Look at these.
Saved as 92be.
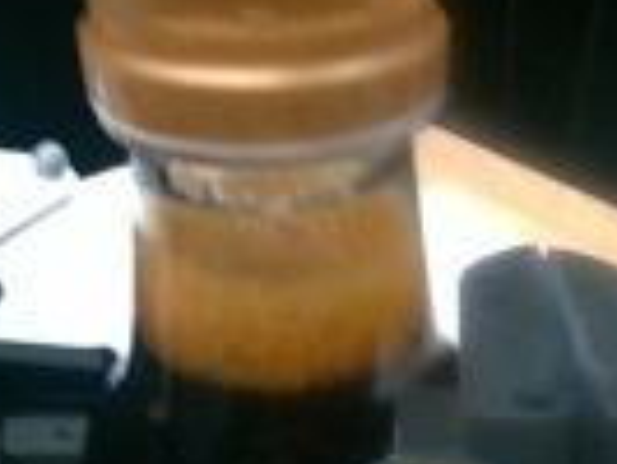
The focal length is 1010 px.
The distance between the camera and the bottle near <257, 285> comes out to 0.119 m.
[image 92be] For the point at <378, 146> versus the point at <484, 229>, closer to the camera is the point at <378, 146>.
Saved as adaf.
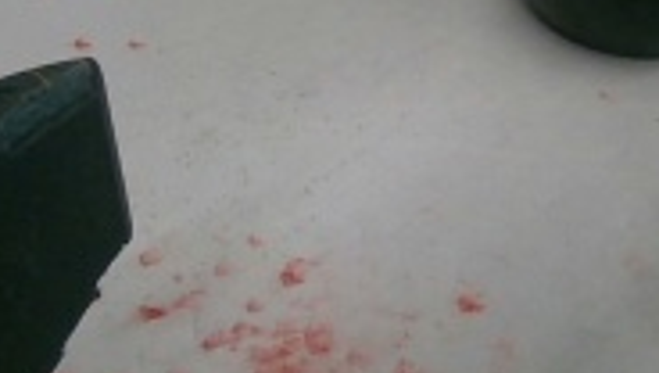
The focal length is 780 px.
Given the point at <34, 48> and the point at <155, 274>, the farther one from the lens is the point at <34, 48>.
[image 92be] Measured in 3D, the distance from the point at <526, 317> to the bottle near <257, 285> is 0.037 m.
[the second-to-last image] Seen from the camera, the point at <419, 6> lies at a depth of 0.111 m.
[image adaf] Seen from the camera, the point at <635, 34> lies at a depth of 0.215 m.
